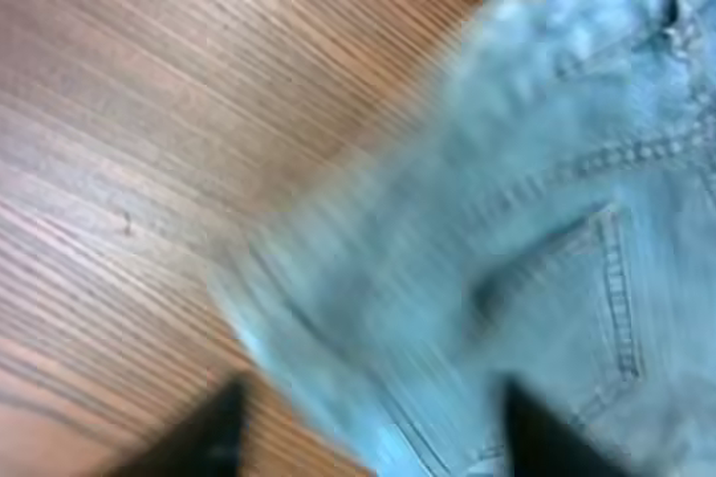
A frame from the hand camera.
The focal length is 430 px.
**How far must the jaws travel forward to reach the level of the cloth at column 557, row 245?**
About 101 mm

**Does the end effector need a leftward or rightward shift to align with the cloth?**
Right

